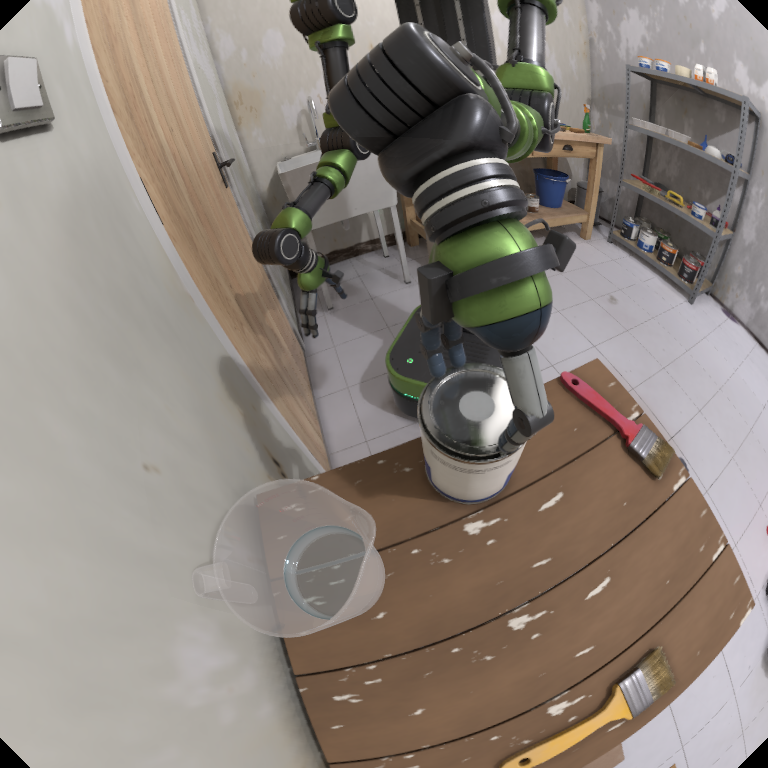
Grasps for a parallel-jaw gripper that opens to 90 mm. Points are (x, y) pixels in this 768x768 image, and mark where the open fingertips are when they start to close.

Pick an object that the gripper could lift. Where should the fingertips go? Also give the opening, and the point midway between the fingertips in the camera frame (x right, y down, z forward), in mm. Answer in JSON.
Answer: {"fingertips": [[615, 441], [627, 415]], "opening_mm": 53, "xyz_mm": [321, 60, 337]}

